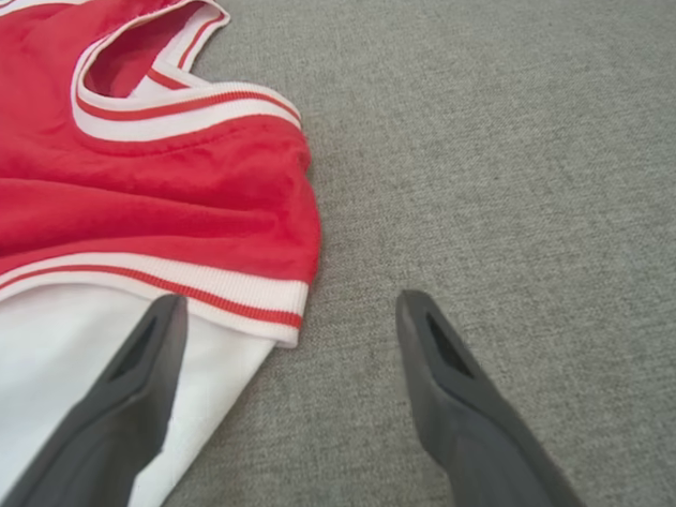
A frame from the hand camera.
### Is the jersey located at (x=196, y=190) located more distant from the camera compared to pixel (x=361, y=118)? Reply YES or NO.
NO

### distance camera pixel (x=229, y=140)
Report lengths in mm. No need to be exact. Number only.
162

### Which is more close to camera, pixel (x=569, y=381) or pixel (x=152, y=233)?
pixel (x=569, y=381)

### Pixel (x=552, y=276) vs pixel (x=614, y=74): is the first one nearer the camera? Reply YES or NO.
YES

